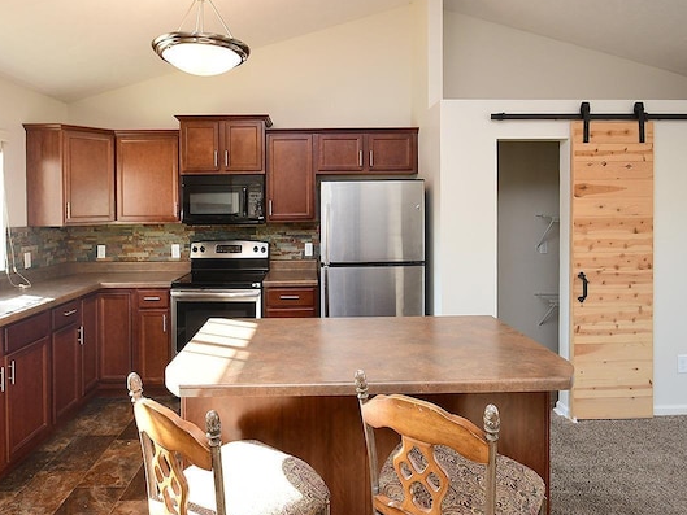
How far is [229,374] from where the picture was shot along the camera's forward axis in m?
1.74

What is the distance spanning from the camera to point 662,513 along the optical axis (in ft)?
8.49

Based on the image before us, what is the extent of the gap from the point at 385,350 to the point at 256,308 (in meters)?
2.24

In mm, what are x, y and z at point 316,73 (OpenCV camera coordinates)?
(-245, -1642, 4825)

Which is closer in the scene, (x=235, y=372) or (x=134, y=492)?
(x=235, y=372)

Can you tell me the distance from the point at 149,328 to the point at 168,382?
2.62 m

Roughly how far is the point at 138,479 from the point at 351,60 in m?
3.72

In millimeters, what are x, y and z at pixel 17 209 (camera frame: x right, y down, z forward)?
(-2377, -351, 3888)

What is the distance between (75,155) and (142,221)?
2.31 ft

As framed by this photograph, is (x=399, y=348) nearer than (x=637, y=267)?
Yes

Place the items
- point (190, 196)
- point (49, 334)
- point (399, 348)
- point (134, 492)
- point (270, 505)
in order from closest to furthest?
1. point (270, 505)
2. point (399, 348)
3. point (134, 492)
4. point (49, 334)
5. point (190, 196)

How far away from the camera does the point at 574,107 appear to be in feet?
12.3

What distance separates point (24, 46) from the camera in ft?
10.8

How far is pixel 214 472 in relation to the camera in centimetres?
120

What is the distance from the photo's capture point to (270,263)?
4.78 m

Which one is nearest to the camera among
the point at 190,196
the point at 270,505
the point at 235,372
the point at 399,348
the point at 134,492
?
the point at 270,505

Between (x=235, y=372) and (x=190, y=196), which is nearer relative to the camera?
(x=235, y=372)

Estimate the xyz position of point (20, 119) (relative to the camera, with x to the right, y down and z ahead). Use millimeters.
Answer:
(-2369, -1008, 3900)

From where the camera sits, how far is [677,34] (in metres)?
4.02

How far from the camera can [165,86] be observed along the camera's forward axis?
4712mm

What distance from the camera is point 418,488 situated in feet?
5.01

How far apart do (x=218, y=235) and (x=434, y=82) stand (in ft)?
7.27

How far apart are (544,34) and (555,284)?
7.19 ft
